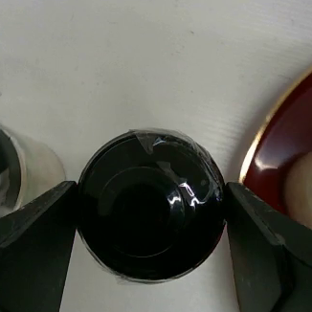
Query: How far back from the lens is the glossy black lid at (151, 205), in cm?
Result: ~12.5 centimetres.
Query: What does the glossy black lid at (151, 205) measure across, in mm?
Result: ~50 millimetres.
